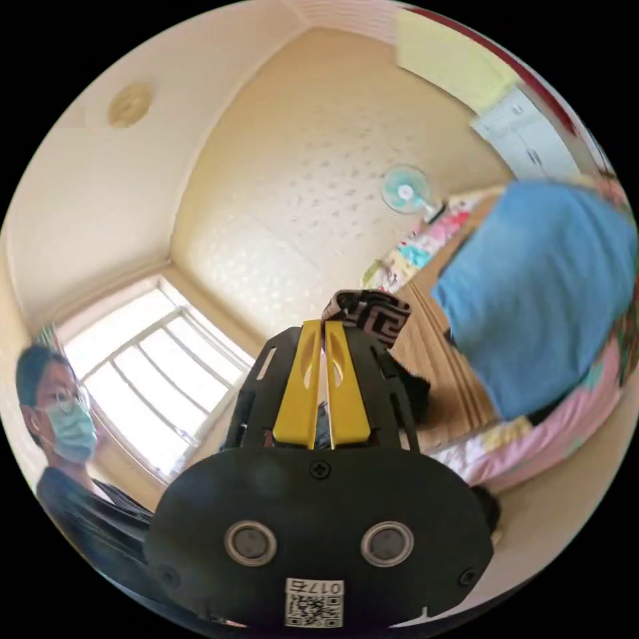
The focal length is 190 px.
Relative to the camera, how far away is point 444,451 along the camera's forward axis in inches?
15.87

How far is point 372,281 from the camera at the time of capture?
2.028 metres

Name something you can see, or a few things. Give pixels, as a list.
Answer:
- window (146,373)
- blue folded garment (539,293)
